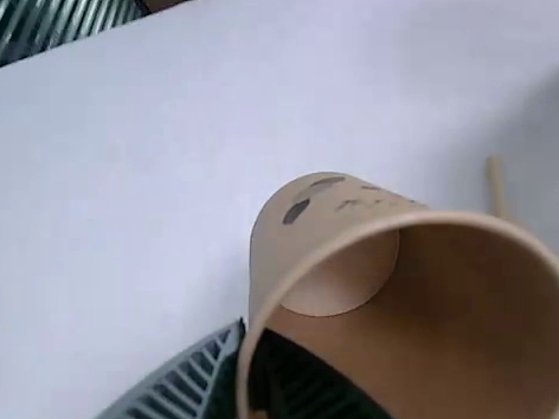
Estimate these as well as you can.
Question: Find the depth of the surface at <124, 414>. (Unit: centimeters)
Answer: 9.7 cm

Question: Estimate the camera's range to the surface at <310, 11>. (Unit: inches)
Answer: 14.4 in

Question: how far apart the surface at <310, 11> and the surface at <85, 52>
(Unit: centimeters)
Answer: 18.8 cm

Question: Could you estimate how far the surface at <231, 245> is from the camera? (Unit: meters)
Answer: 0.272 m

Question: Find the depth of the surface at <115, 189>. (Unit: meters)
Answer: 0.325 m

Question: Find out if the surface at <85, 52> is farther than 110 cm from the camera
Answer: Nope

